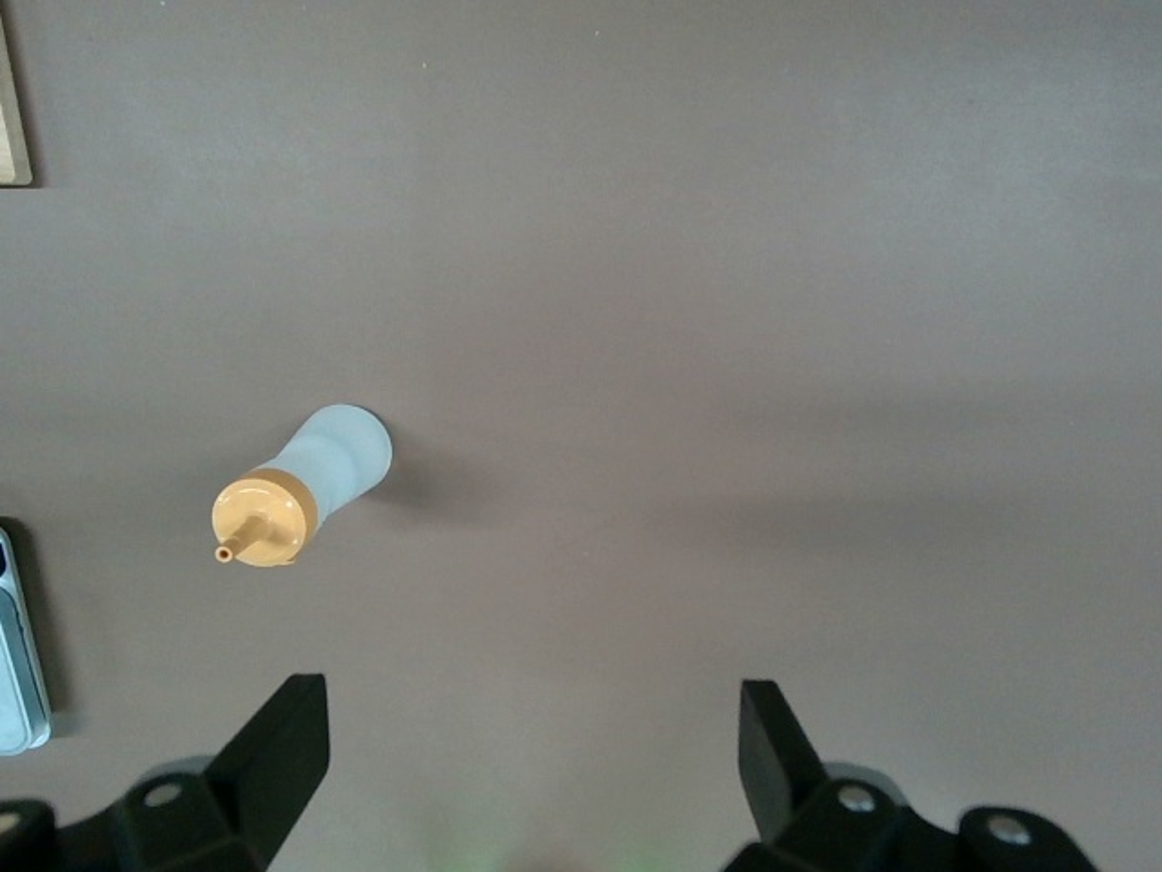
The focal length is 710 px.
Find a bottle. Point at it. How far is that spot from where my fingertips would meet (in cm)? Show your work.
Where the fingertips would meet: pixel (539, 694), depth: about 16.4 cm
Bottle: pixel (267, 513), depth: about 38.3 cm
Ahead = object depth - fingertip depth = 38.3 - 16.4 = 21.9 cm
Right of the fingertips: about -16.3 cm
Down from the fingertips: about -1.9 cm
Total distance = sqrt(ahead^2 + right^2 + down^2) = sqrt(21.9^2 + (-16.3)^2 + (-1.9)^2) = 27.4 cm
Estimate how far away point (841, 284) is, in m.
0.510
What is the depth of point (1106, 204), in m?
0.496
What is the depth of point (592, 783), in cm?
62.2
